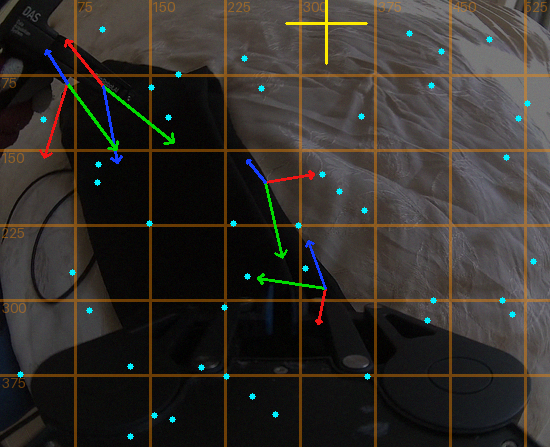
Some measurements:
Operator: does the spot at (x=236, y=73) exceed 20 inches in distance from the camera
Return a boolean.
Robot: false
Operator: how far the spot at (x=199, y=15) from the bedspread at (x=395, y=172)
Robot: approximately 21.5 inches
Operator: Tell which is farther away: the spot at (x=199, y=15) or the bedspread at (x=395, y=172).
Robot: the spot at (x=199, y=15)
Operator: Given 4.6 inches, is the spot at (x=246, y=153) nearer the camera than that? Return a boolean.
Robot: false
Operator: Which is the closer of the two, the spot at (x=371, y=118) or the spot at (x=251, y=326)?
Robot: the spot at (x=251, y=326)
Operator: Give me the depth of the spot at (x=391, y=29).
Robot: approximately 13.0 inches
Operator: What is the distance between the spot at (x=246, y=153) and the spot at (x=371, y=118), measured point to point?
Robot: approximately 5.2 inches
